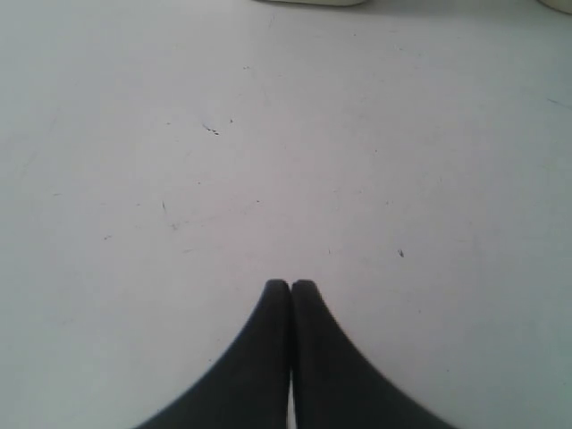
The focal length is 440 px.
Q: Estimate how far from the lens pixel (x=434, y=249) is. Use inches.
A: I'd say 9.8 inches.
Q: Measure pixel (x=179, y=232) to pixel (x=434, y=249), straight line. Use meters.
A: Around 0.144 meters.
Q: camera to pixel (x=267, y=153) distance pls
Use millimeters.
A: It's 291 millimeters away.
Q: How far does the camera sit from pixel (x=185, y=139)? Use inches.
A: Roughly 11.6 inches from the viewpoint.
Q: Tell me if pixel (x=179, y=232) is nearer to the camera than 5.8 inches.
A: No.
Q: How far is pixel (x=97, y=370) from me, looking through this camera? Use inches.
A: Estimated at 7.7 inches.
